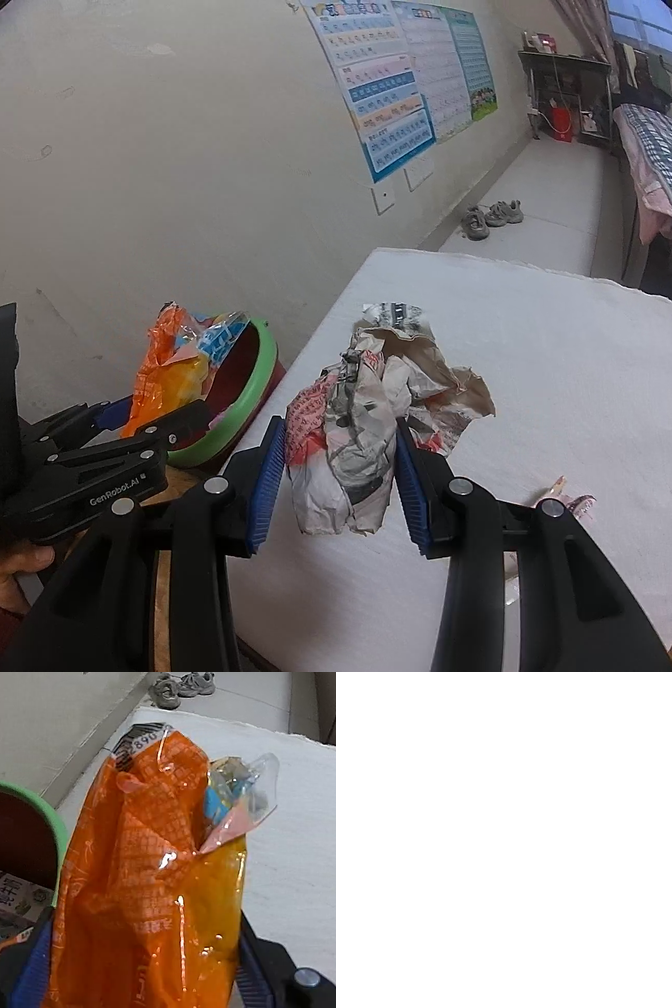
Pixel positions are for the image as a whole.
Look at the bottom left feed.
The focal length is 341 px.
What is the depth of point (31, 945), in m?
0.088
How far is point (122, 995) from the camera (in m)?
0.084
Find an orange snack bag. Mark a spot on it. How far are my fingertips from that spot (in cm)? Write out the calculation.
Where the fingertips would meet: at (143, 916), depth: about 13.1 cm
Orange snack bag: at (145, 894), depth: about 8.7 cm
Forward = object depth - fingertip depth = 8.7 - 13.1 = -4.4 cm
Right of the fingertips: about 0.1 cm
Down from the fingertips: about -1.8 cm
Straight-line distance = sqrt(forward^2 + right^2 + down^2) = sqrt((-4.4)^2 + 0.1^2 + (-1.8)^2) = 4.8 cm
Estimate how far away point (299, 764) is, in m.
0.401
